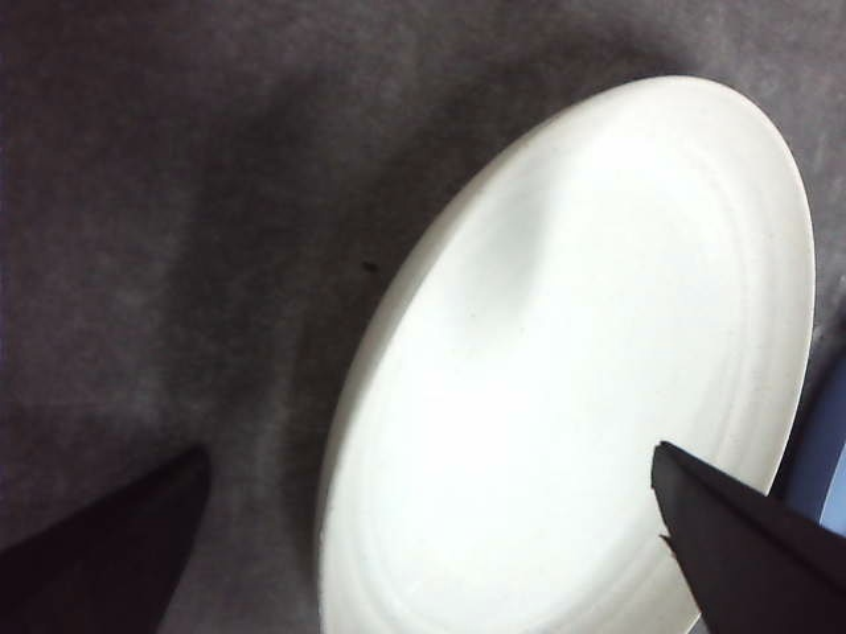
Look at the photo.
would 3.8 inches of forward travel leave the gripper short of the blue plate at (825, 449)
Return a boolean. true
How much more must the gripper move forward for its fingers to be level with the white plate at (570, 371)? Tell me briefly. About 2.4 inches, forward only.
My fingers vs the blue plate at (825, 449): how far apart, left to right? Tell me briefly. 7.4 inches to the right, more or less.
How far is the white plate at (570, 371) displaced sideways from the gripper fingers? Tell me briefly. Maybe 1.6 inches to the right.
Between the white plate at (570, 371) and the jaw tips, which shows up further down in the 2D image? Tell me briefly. The jaw tips are further down in the 2D image.
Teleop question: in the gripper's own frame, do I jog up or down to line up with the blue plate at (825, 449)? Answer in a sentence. Shift down.
